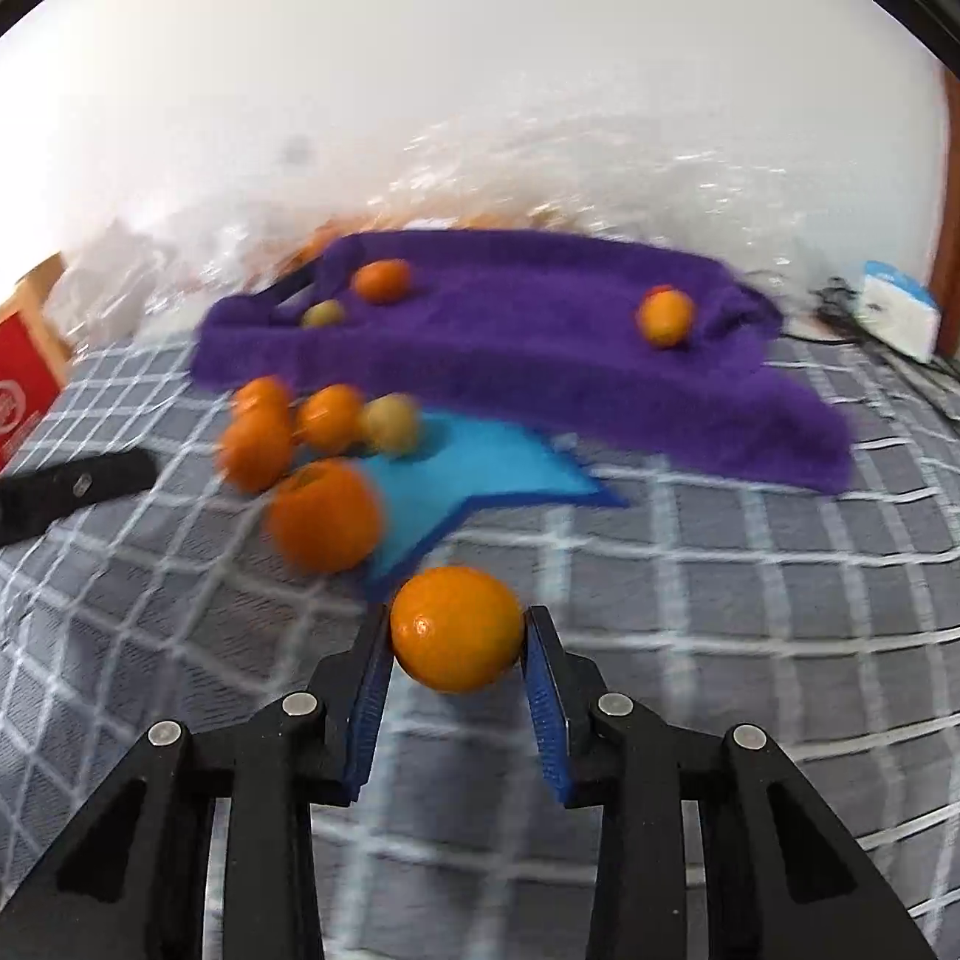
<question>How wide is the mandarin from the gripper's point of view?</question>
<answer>3.1 centimeters</answer>
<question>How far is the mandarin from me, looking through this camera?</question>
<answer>9.9 centimeters</answer>
